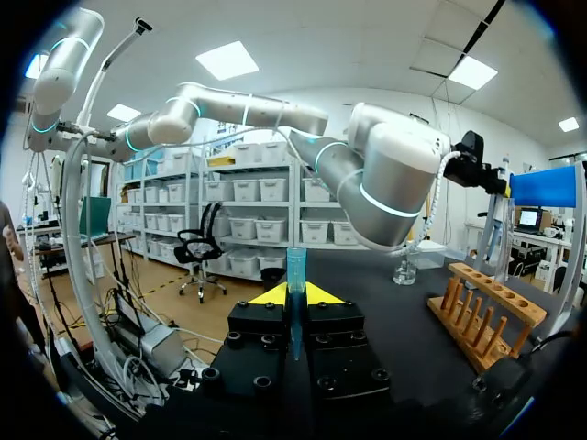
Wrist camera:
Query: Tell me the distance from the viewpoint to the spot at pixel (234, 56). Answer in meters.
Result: ~1.558m
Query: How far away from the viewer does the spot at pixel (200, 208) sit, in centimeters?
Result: ~218.2cm
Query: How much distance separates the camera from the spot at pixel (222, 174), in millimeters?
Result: ~2585mm
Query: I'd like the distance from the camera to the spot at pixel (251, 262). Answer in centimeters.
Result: ~203.4cm
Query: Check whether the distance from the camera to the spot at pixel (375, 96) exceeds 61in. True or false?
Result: true
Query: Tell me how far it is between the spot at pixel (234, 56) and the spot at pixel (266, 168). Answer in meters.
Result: ~1.427m
